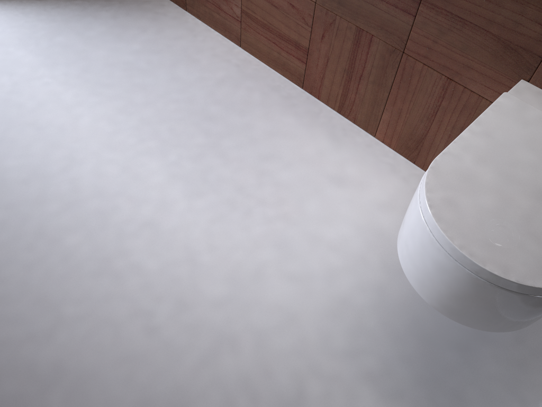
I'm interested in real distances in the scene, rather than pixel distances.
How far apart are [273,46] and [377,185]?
0.62m

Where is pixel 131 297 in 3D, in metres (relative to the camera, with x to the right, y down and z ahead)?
(-0.33, 0.22, 1.12)

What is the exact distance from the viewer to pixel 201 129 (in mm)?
1483

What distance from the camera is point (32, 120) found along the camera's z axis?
1.45m

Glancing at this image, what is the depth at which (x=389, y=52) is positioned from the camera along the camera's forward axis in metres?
1.29

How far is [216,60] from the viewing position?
170cm

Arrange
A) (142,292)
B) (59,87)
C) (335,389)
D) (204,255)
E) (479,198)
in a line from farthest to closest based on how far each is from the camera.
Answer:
(59,87), (204,255), (142,292), (335,389), (479,198)

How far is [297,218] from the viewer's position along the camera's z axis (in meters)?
1.30

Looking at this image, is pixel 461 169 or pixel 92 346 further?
pixel 92 346

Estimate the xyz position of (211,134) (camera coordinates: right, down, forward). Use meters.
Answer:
(-0.19, -0.21, 1.47)

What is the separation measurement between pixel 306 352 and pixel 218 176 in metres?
0.56

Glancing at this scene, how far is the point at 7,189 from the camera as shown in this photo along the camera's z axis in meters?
1.29

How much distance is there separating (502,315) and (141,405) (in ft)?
2.37

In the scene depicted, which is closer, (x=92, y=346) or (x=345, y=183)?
(x=92, y=346)

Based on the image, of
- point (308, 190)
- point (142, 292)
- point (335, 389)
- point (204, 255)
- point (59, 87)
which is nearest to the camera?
point (335, 389)

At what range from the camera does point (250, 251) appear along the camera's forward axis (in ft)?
4.00

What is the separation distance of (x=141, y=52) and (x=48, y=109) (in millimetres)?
407

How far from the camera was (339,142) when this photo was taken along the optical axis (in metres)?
1.49

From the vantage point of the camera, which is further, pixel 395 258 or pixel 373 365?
pixel 395 258

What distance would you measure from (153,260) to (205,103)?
61 cm

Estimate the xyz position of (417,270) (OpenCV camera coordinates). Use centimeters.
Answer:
(27, 12, 86)

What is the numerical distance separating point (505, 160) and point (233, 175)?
0.74 m

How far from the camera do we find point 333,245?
4.11ft
